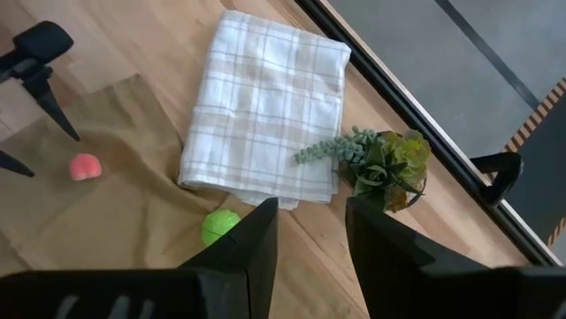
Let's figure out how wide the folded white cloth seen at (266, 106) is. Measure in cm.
The folded white cloth seen at (266, 106): about 19.9 cm.

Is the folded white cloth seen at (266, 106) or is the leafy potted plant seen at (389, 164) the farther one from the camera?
The folded white cloth is the farther one.

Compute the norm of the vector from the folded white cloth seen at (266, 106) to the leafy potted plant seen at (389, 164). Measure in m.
approx 0.175 m

